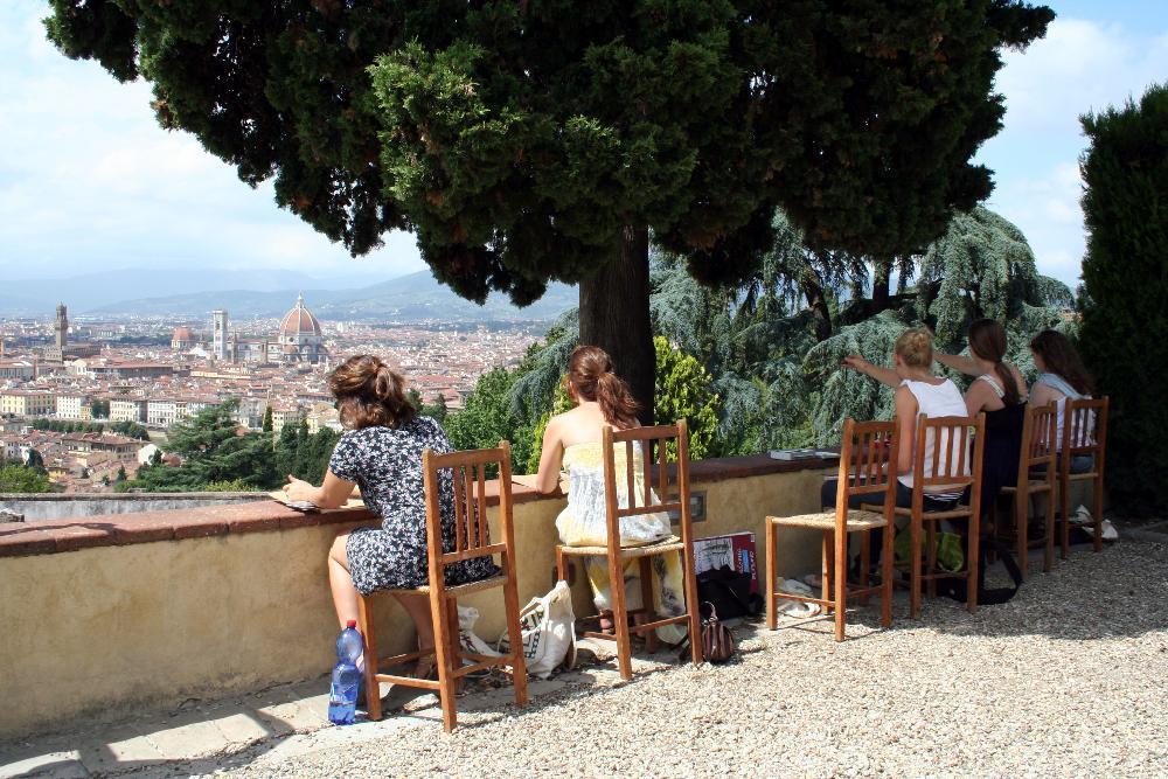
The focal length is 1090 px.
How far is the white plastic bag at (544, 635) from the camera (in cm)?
400.8
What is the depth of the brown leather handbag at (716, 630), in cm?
413.7
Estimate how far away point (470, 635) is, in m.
3.996
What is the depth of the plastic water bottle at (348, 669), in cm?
353.1
